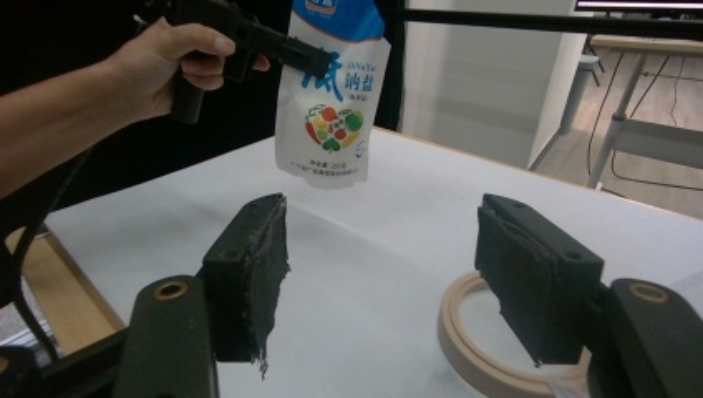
Operator: depth of the spot at (174, 48)
Robot: ~0.29 m
Operator: Quick one: the spot at (330, 229) nearer the lens than the spot at (410, 85)?
Robot: Yes
Operator: The spot at (562, 103) closer than the spot at (526, 296)?
Robot: No
Operator: ok so the spot at (678, 156) and the spot at (670, 189), which one is further away from the camera in this shot
Robot: The spot at (670, 189)
Operator: What is the direct line distance between the spot at (562, 103) and the spot at (670, 189)?
Robot: ~0.68 m
